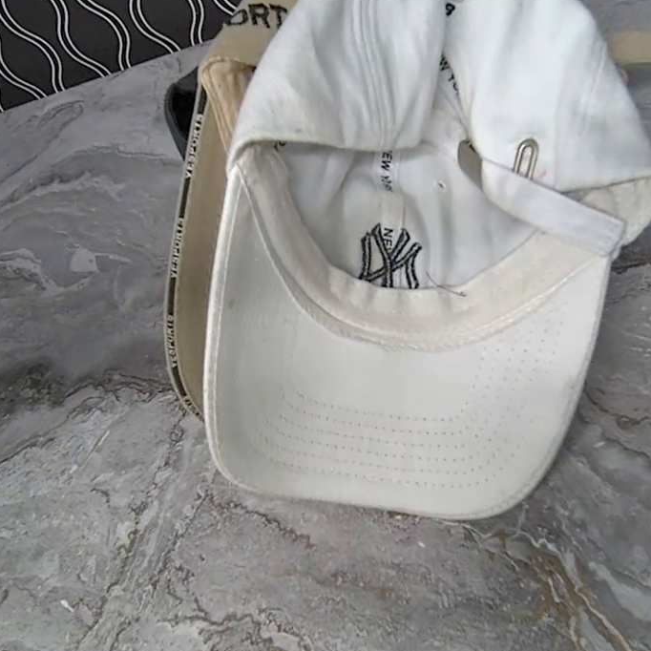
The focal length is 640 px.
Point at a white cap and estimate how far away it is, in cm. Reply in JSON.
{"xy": [444, 162], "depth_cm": 33.8}
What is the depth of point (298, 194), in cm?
28.2
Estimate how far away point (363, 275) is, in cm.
31.8
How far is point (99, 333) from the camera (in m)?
0.470
